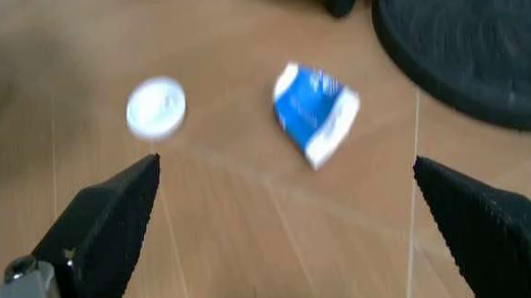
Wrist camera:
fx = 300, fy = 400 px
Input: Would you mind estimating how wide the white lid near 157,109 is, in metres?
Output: 0.095
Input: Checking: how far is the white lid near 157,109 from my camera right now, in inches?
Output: 19.0
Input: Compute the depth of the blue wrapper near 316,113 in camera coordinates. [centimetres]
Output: 45.0
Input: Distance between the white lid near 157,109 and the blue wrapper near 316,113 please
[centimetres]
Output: 25.3
